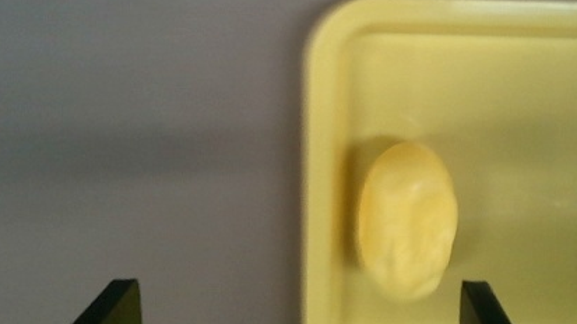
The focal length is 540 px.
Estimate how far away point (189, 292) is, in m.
0.359
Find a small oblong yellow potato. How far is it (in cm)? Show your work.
Position in the image: (407, 217)
Edge pixels: (399, 299), (414, 144)
Size in the image = √((414 - 399)² + (299 - 144)²) = 156 px
Physical size ≈ 9.3 cm
Depth = focal length × physical size / size in the image = 540 × 9.3 / 156 = 32.2 cm
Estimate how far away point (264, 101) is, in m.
0.322
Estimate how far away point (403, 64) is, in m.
0.317
